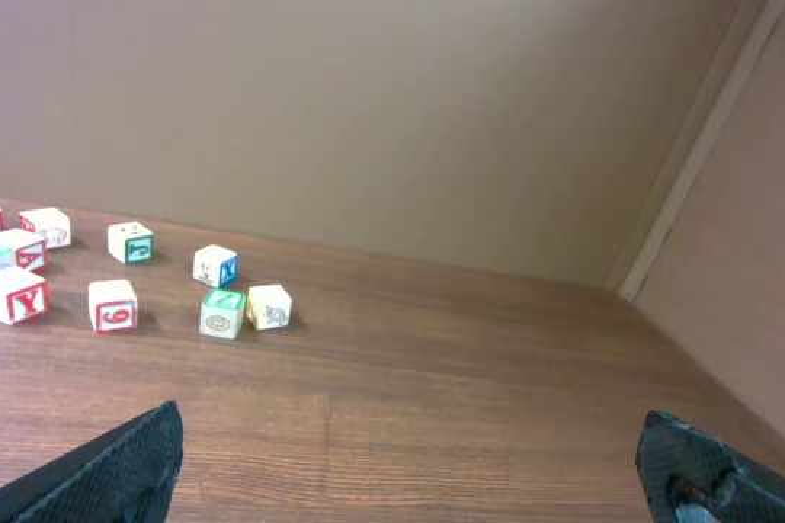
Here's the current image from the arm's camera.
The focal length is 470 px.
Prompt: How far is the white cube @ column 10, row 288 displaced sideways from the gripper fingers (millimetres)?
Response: 303 millimetres left

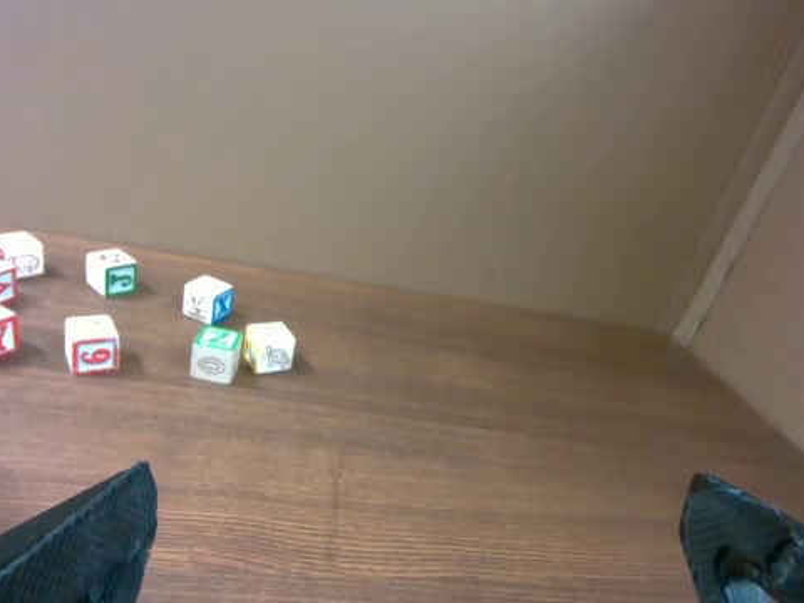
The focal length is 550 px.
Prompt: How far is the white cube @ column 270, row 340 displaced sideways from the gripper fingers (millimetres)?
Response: 120 millimetres left

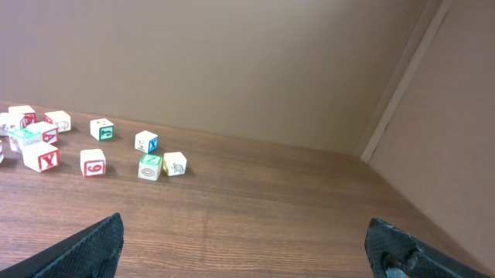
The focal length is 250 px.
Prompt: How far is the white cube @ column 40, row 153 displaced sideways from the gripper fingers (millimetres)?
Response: 294 millimetres left

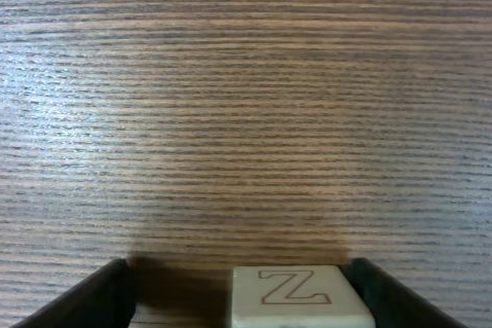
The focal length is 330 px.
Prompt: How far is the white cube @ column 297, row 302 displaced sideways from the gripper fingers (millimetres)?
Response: 13 millimetres right

